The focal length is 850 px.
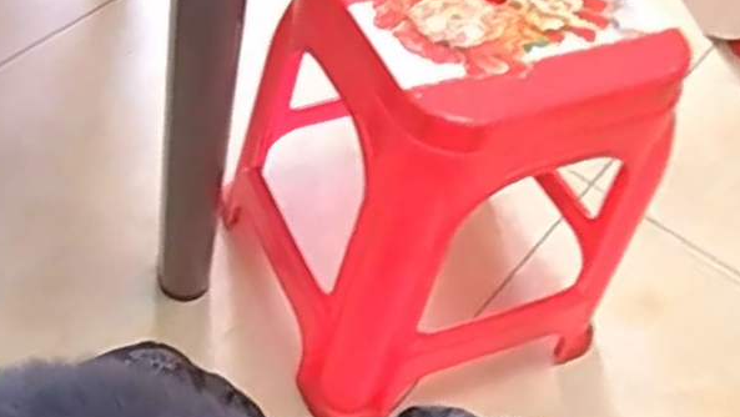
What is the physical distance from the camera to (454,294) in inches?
44.45

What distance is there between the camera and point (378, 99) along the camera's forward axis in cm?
79.1

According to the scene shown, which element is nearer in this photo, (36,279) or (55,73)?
(36,279)

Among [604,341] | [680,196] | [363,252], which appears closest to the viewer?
[363,252]

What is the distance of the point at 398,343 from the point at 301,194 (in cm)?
36.6

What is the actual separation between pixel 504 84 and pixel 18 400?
50.0 centimetres

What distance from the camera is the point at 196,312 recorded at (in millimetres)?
1093

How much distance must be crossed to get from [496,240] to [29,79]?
760 mm

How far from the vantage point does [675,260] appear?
1.19m

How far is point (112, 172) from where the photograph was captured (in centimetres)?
120.2

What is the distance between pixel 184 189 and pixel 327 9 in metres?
0.26

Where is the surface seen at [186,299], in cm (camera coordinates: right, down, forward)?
(-23.8, 11.7, 108.3)

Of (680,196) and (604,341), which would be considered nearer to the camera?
(604,341)

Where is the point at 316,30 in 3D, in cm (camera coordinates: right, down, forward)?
(-5.6, -17.8, 84.9)

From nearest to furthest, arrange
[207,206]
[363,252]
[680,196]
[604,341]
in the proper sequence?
[363,252]
[207,206]
[604,341]
[680,196]

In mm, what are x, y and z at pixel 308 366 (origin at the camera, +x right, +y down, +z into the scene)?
(-73, 178, 981)

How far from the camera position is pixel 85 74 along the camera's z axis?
51.88 inches

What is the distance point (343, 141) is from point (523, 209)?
27.0 cm

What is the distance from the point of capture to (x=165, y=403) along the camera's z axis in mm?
394

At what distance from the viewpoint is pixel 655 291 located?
1200mm

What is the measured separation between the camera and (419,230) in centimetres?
81.5

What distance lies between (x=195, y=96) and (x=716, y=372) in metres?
0.76
